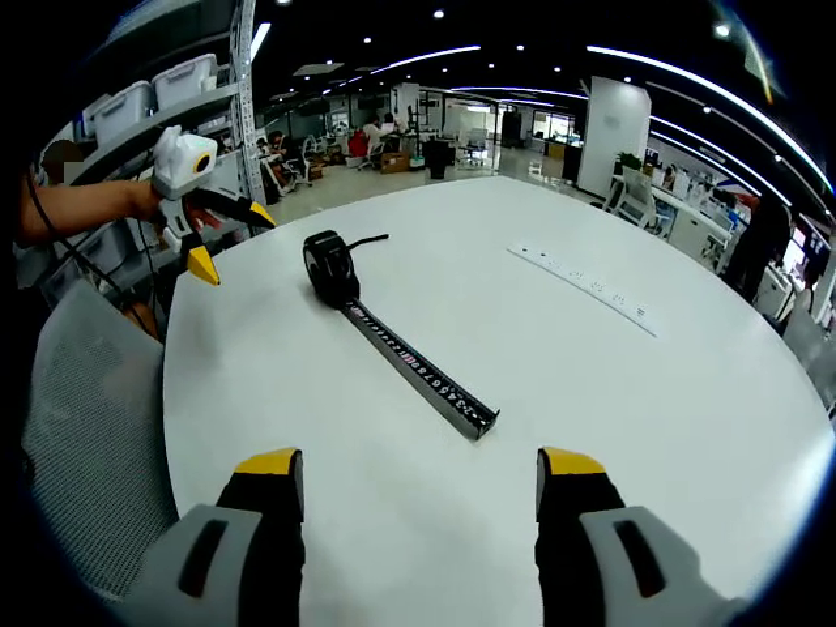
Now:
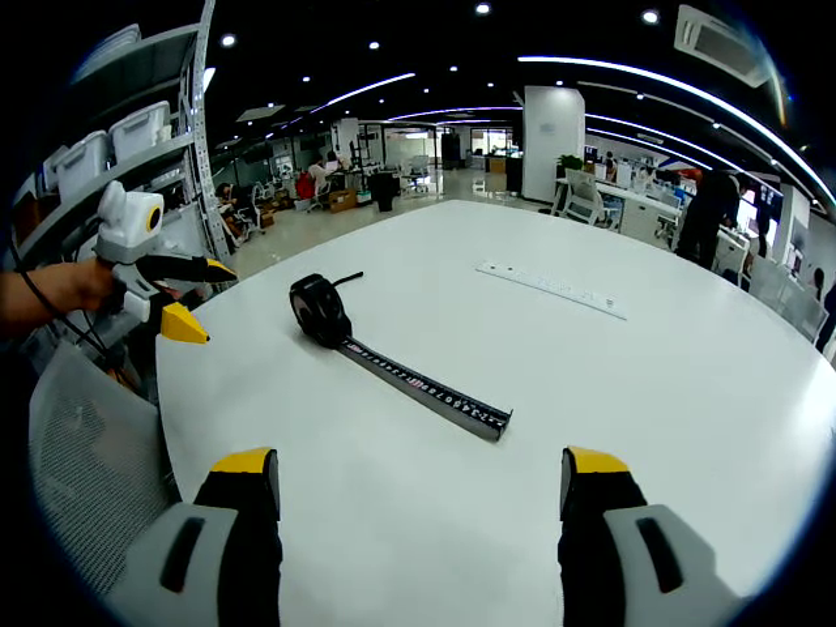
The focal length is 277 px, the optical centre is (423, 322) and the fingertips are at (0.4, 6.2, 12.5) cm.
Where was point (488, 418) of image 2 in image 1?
[472, 413]
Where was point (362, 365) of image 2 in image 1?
[361, 330]
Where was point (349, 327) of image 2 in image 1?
[357, 288]
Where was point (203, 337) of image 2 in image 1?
[215, 281]
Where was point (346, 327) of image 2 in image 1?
[354, 288]
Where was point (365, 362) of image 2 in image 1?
[364, 327]
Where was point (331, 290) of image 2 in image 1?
[341, 249]
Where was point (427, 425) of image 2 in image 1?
[412, 407]
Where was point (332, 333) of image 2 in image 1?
[337, 293]
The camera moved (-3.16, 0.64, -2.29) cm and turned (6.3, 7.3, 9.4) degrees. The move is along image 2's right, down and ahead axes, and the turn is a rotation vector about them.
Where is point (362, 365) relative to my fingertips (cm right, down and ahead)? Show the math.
Same point in image 1: (361, 330)
Lens distortion: small
With the camera's turn undone = (361, 330) rotated by (-6.3, -7.3, -9.4) degrees = (327, 375)
Shift in x = 327 − 362 = -35 px
Pixels from centre = 327 − 423 = -96 px
Depth = (focal length × move right − pixels from centre × move ahead) ÷ shift = (277 × (-3.16) − (-96) × (-2.29)) ÷ (-35) = (-875.32 − 219.84) ÷ (-35) = -1095.16 ÷ (-35) = 31.3 cm
Right of the camera ≈ -7.1 cm
Down from the camera ≈ 4.9 cm
From the fingertips = (right, down, depth) − fingertips = (-7.1, 4.9, 31.3) − (0.4, 6.2, 12.5) = (-7.5, -1.3, 18.8) cm
Between the fingers? no
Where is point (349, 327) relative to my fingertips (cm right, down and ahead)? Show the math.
Same point in image 1: (357, 288)
Lens distortion: small
With the camera's turn undone = (357, 288) rotated by (-6.3, -7.3, -9.4) degrees = (317, 332)
Shift in x = 317 − 349 = -32 px
Pixels from centre = 317 − 423 = -106 px
Depth = (focal length × move right − pixels from centre × move ahead) ÷ shift = (277 × (-3.16) − (-106) × (-2.29)) ÷ (-32) = (-875.32 − 242.74) ÷ (-32) = -1118.06 ÷ (-32) = 34.9 cm
Right of the camera ≈ -9.6 cm
Down from the camera ≈ 0.6 cm
From the fingertips = (right, down, depth) − fingertips = (-9.6, 0.6, 34.9) − (0.4, 6.2, 12.5) = (-10.0, -5.6, 22.4) cm
Between the fingers? no
